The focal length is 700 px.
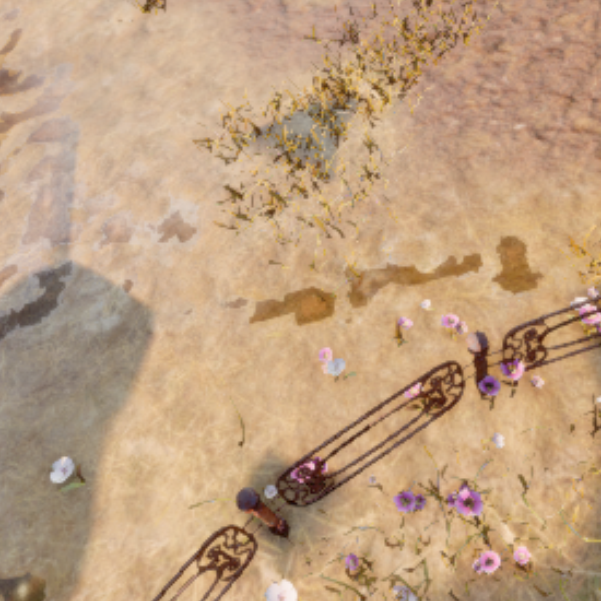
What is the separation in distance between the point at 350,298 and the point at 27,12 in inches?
314

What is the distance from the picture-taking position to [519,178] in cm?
695

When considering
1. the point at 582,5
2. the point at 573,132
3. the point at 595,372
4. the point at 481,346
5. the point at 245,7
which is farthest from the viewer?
the point at 245,7

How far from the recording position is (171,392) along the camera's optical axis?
686 centimetres

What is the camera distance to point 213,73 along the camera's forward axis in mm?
9075

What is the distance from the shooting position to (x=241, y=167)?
8003 millimetres

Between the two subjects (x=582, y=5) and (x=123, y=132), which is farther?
(x=123, y=132)

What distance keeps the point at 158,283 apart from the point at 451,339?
3191 millimetres

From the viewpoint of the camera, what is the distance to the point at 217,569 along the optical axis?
5287 millimetres

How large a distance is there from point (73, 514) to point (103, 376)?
4.26 feet

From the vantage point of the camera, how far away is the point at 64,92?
32.3 ft

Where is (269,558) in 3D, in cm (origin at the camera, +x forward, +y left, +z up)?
(578, 22, -199)

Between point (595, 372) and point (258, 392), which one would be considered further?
point (258, 392)

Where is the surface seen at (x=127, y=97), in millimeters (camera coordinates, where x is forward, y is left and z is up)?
(9292, 2288, 2760)

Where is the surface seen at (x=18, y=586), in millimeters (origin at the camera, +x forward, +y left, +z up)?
(6337, 2341, -2357)

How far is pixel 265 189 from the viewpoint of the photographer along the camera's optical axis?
7627 mm

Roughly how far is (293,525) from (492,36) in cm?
588

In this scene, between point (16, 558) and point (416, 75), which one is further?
point (416, 75)

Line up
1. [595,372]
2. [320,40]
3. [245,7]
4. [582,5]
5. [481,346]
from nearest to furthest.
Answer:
[481,346]
[595,372]
[582,5]
[320,40]
[245,7]

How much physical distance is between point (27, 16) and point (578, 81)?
856cm

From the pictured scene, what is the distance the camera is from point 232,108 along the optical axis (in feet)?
27.2

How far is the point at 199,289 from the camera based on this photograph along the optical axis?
24.1ft

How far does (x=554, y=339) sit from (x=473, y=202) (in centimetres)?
171
